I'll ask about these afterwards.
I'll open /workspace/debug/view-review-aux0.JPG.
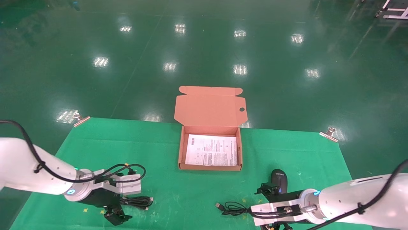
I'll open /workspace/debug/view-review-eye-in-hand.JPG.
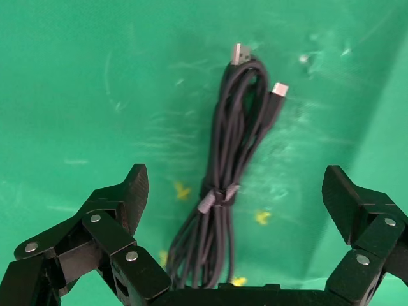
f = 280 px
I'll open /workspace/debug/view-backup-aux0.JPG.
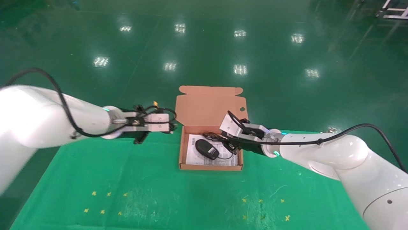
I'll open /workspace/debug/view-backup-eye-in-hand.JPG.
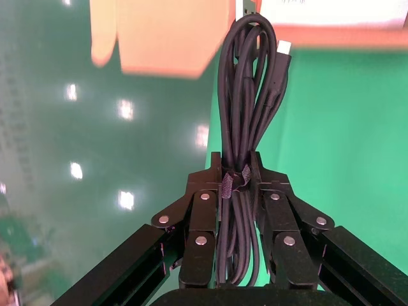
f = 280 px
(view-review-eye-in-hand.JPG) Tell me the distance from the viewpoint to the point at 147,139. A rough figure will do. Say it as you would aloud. twenty-one centimetres
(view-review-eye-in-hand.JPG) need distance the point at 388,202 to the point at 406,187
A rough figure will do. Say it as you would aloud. ten centimetres
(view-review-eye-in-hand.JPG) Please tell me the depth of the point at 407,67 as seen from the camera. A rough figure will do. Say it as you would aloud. seventeen centimetres
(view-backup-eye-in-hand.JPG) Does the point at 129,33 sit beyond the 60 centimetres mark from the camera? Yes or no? no
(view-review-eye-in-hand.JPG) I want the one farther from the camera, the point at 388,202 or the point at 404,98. the point at 404,98
